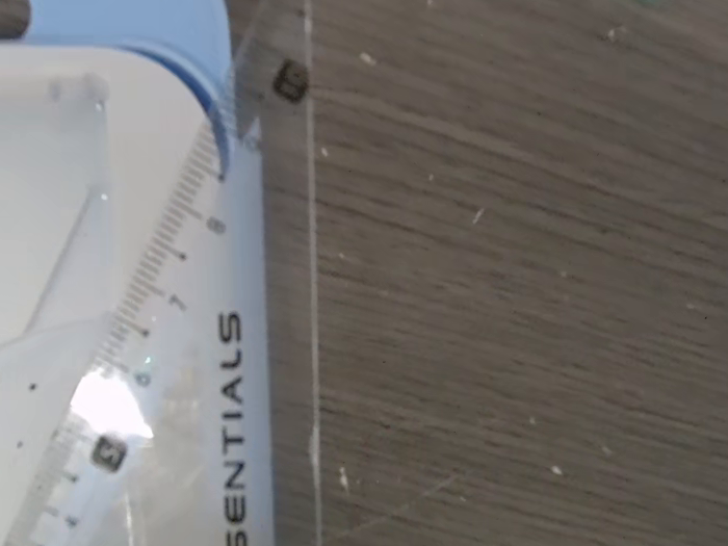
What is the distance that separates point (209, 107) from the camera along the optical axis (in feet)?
0.375

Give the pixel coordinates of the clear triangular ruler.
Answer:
(236, 467)

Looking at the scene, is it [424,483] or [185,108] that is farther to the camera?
[424,483]

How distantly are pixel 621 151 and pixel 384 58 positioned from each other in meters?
0.052

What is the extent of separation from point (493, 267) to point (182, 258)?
62 mm

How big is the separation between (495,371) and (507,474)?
0.062 feet

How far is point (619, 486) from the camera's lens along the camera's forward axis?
0.145m

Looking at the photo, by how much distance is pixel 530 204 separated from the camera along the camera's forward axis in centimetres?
14.2

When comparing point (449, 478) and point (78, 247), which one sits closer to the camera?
point (78, 247)

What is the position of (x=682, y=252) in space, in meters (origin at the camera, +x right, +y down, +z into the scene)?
(0.064, -0.004, 0.151)

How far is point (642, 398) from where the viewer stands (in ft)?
0.483

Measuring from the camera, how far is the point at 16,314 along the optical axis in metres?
0.106

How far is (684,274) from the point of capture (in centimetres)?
15.1

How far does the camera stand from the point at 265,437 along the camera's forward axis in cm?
11.3

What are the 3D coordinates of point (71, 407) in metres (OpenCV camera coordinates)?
(-0.047, 0.020, 0.107)

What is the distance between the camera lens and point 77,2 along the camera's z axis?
0.365ft

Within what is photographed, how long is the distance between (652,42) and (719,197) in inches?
1.29

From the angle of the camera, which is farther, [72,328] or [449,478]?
[449,478]
